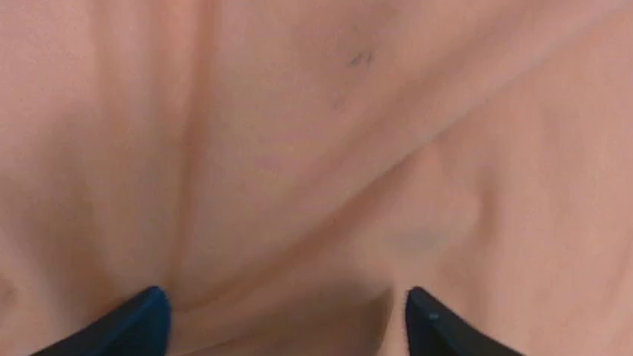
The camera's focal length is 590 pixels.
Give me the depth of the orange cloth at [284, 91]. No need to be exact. 14 centimeters
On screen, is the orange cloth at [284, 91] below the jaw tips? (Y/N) N
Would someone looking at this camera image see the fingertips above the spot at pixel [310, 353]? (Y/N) Y
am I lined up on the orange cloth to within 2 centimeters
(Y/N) N
